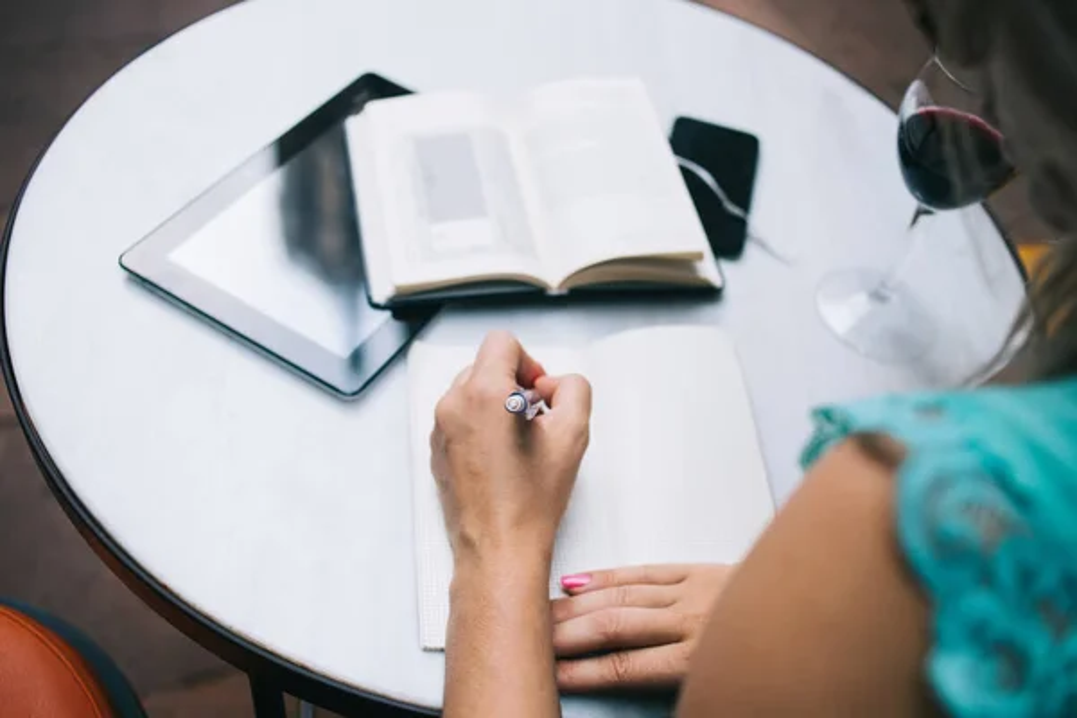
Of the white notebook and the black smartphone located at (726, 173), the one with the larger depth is the black smartphone.
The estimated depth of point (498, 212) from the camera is 114.7 cm.
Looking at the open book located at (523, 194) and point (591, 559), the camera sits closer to point (591, 559).
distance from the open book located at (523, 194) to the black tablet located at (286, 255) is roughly 18.8 cm
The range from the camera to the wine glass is 108.4 cm.
